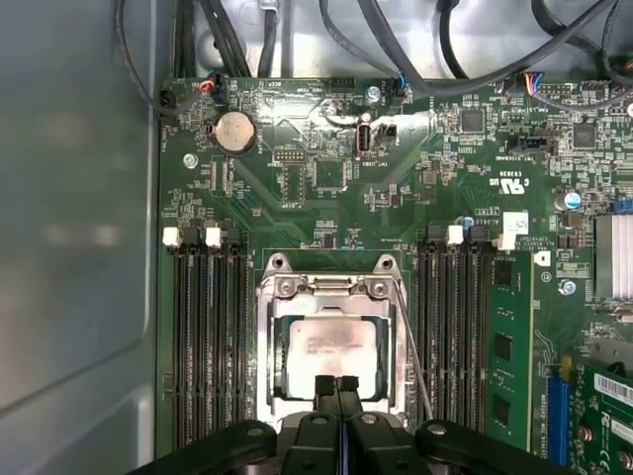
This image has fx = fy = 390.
> Estimate the distance from the camera to the spot at column 202, row 185. Use millimetres.
203 millimeters.
> Checking: how far is the green motherboard at pixel column 298, row 167 from my camera right now? Use millimetres.
203 millimeters.
> Tell me the distance between the camera and the spot at column 556, row 305. Use millimetres.
200 millimeters.
